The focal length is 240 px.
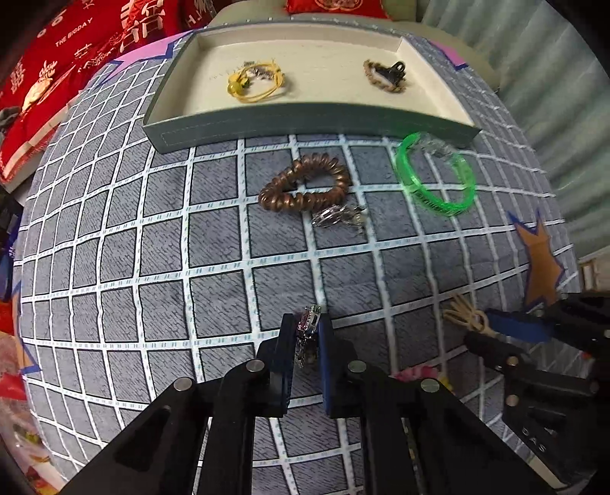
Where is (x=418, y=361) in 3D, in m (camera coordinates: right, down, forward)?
(0.072, 0.066, 0.132)

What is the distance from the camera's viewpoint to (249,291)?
13.2 cm

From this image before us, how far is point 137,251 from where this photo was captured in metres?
0.131

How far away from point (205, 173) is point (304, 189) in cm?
7.2

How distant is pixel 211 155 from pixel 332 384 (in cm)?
16.6

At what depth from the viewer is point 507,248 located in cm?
16.3

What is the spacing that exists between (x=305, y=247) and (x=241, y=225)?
0.140 ft

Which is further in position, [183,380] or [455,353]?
[455,353]

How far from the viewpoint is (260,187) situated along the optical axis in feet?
0.491

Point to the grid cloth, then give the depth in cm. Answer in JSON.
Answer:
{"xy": [152, 266], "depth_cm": 13.0}

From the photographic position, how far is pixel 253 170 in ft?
0.499

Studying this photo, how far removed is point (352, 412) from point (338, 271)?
0.286 ft

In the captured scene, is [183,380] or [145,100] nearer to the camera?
[183,380]

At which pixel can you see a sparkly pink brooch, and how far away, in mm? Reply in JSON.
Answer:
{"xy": [307, 327], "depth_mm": 121}

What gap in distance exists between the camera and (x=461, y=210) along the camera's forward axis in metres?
0.154

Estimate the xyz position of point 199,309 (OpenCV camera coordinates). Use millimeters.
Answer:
(-64, 29, 127)

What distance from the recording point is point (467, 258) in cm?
15.3

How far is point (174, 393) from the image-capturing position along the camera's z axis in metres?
0.058

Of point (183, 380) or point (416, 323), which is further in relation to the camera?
point (416, 323)
